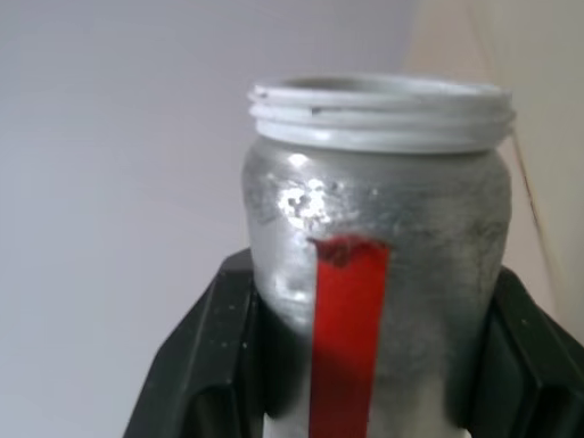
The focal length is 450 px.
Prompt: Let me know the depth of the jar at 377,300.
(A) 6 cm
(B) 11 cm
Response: A

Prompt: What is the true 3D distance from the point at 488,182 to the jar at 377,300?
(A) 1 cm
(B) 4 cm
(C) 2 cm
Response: C

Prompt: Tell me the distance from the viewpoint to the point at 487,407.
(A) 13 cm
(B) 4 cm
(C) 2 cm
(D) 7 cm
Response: D

